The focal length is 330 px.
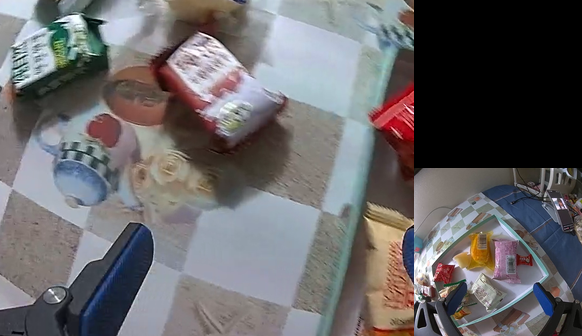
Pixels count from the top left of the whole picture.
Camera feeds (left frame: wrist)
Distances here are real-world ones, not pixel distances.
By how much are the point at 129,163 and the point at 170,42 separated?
0.088 meters

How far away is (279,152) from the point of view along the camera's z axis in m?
0.198

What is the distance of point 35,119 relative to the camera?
217mm

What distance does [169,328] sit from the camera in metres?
0.184

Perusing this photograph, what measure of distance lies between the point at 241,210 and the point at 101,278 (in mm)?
118

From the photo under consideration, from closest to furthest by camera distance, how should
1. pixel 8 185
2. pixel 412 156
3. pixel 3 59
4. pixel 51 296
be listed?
1. pixel 51 296
2. pixel 412 156
3. pixel 8 185
4. pixel 3 59

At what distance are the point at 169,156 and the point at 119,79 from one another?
6.7 centimetres

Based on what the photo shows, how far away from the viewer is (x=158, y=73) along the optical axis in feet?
0.621

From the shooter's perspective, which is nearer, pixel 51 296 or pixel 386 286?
pixel 51 296

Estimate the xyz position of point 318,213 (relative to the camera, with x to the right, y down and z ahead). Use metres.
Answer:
(0.066, 0.028, 0.188)

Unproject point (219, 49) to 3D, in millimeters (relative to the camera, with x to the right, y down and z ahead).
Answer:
(6, -70, 188)

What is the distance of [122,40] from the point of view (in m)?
0.223

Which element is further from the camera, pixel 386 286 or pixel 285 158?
pixel 285 158

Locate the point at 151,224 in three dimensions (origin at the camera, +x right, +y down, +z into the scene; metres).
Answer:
(-0.034, 0.034, 0.197)

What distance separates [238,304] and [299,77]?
15.0cm

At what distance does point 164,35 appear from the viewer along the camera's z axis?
221mm

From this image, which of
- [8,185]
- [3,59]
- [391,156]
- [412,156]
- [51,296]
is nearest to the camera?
[51,296]

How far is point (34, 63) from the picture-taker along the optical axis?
0.199m

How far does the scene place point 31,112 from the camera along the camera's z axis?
219 millimetres

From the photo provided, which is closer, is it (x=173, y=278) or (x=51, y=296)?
(x=51, y=296)

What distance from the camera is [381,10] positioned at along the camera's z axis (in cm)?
21.1

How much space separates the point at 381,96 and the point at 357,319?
13.6 centimetres
